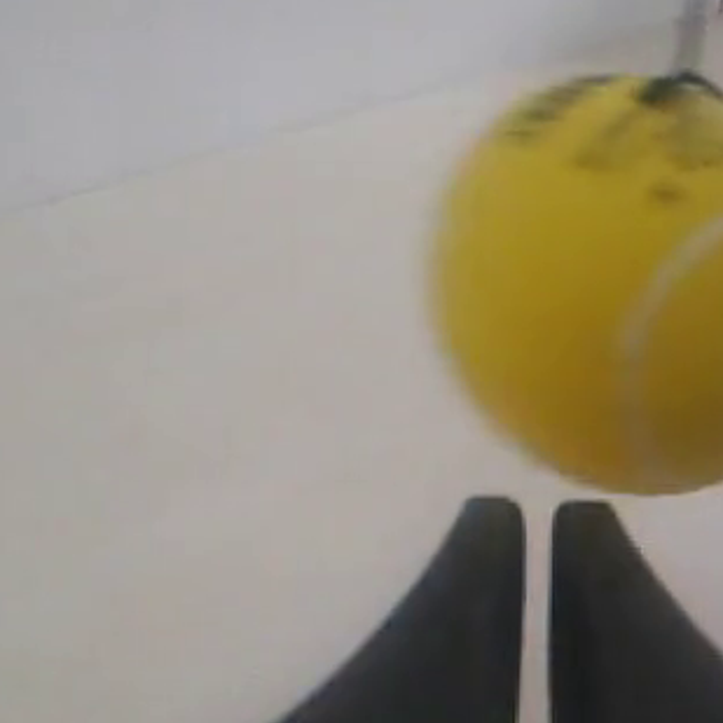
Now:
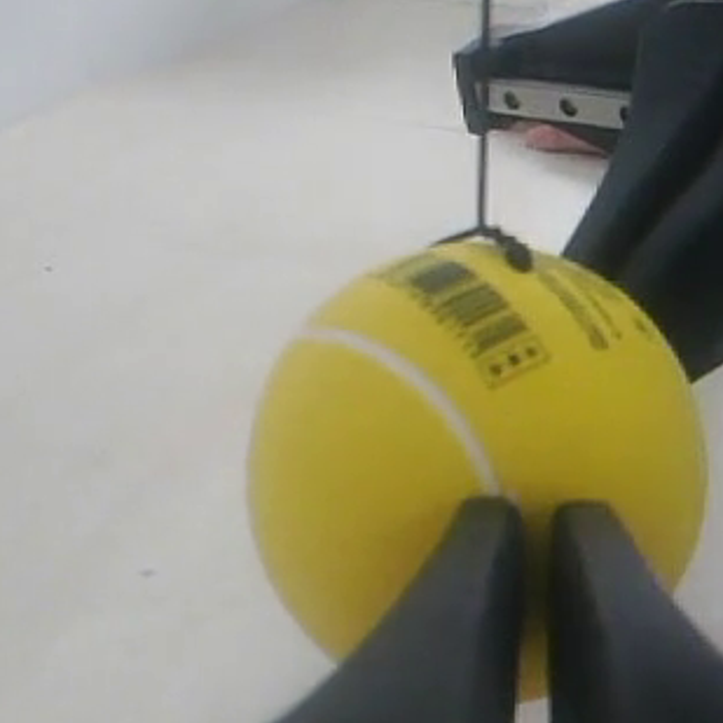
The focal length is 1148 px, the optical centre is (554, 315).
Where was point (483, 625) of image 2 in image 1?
on the gripper
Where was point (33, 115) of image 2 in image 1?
[451, 85]
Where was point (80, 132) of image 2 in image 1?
[488, 105]
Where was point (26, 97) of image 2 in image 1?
[450, 68]
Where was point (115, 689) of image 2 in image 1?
hidden
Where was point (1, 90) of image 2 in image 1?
[432, 59]
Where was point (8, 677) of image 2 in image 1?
[417, 520]
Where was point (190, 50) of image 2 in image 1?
[584, 48]
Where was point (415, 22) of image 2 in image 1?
out of view
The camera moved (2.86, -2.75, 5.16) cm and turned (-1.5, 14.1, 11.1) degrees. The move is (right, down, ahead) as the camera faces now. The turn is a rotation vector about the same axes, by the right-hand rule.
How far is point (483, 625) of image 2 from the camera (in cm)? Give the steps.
Match in image 1: it moves with the camera, so can't triangulate
Depth ≈ 8.9 cm
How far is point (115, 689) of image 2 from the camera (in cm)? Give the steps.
Match in image 1: hidden, so can't triangulate
Depth ≈ 35.9 cm
